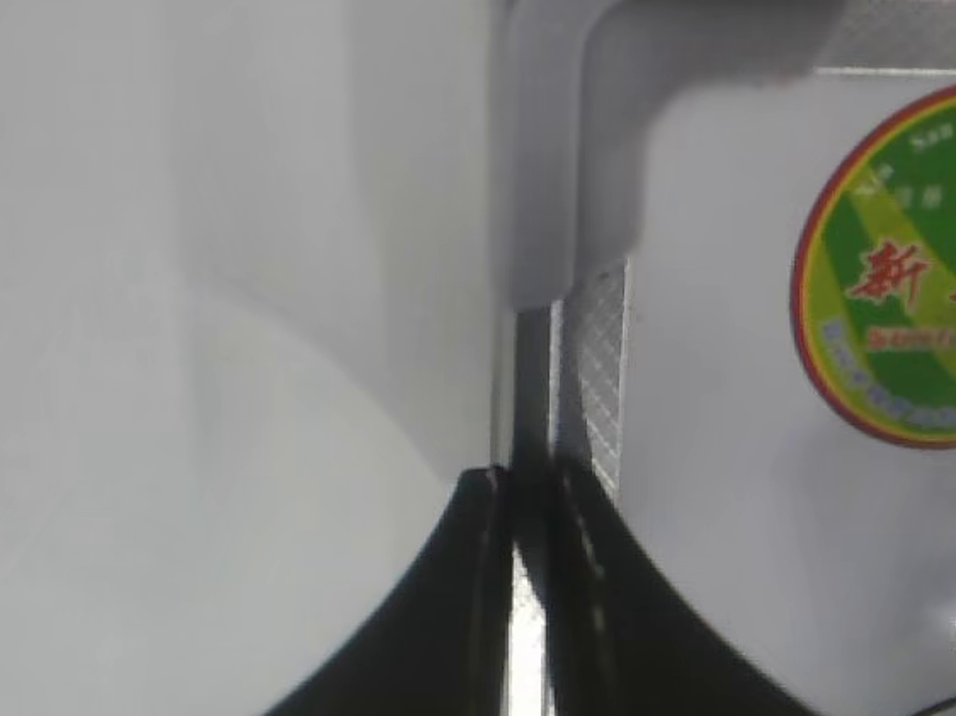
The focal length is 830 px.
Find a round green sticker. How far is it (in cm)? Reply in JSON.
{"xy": [927, 262], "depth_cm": 12.2}
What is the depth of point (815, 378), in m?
0.126
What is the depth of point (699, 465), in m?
0.128
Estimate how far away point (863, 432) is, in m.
0.130
